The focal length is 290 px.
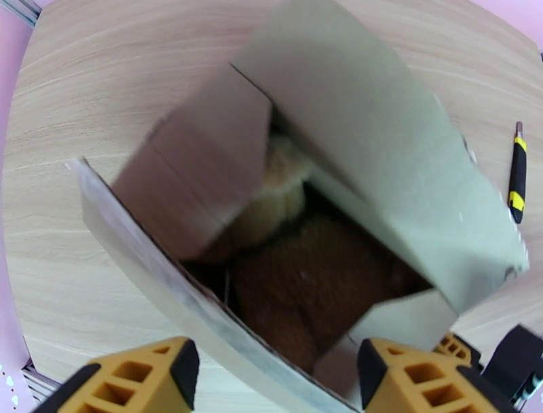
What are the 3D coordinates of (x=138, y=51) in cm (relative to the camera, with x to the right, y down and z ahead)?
(-17.9, -20.9, 29.1)

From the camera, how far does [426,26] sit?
1.026 feet

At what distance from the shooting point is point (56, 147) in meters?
0.291

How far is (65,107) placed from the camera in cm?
28.8

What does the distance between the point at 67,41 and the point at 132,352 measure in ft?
1.538

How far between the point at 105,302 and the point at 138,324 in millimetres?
54

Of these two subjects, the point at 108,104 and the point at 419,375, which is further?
the point at 108,104

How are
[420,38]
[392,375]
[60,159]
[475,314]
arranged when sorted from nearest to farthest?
1. [392,375]
2. [60,159]
3. [420,38]
4. [475,314]

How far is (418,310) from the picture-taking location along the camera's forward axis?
15.9 cm

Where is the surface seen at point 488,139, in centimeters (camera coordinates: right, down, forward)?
(32.5, -11.0, 32.9)

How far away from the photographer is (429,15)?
31.2 cm

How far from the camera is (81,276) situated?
30.3 cm

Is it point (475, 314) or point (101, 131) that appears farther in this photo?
point (475, 314)

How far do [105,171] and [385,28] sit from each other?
16.35 inches

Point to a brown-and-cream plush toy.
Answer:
(298,272)

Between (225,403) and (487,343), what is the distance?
0.453 metres

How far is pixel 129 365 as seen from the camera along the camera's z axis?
67 mm

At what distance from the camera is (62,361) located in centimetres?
30.6
